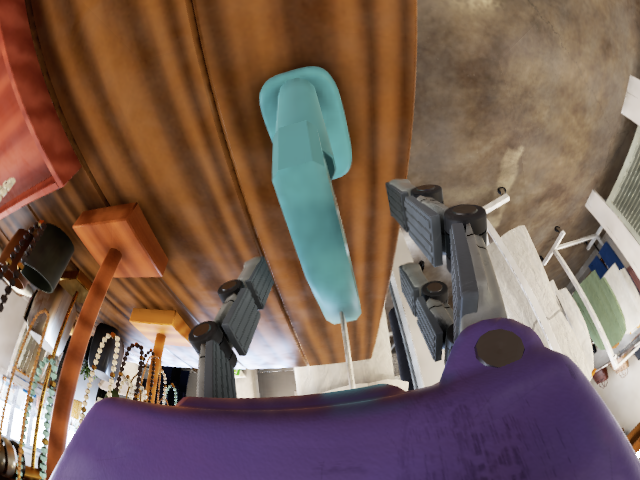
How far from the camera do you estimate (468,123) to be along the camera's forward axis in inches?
50.84

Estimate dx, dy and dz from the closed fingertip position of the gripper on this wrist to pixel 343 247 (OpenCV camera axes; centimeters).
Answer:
(0.4, -1.3, -2.7)

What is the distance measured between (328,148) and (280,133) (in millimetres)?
25

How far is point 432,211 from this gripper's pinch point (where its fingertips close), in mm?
73

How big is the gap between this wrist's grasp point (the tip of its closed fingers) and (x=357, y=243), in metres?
0.214

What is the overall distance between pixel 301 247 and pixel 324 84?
0.494ft

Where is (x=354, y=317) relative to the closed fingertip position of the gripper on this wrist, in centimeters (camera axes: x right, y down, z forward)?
(1.5, 3.1, 0.8)

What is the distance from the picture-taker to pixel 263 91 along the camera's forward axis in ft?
0.626

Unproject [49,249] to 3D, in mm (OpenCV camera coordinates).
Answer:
(-413, 14, 252)

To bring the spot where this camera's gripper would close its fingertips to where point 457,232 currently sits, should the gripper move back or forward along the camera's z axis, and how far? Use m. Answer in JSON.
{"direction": "back", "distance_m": 0.079}

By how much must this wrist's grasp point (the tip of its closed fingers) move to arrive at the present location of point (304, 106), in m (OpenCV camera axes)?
(-0.016, -0.097, 0.001)

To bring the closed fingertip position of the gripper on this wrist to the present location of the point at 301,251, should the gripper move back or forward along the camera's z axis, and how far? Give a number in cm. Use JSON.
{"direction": "back", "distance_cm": 2.9}

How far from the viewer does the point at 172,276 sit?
37.8 centimetres

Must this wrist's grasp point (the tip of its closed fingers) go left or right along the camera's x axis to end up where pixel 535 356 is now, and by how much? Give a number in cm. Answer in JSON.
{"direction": "right", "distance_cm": 2.3}

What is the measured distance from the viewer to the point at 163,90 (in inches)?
7.39

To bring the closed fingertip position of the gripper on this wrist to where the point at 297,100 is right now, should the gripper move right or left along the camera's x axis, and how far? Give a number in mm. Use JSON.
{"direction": "left", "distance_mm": 21}

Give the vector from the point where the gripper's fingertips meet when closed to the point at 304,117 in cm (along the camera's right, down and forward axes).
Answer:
(-1.5, -8.4, -1.0)

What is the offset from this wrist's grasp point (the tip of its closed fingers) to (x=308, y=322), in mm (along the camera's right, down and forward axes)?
(-29, 148, 362)

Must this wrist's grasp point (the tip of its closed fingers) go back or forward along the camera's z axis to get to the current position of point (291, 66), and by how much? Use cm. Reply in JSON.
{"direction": "forward", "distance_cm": 4.5}

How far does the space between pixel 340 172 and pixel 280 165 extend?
160mm
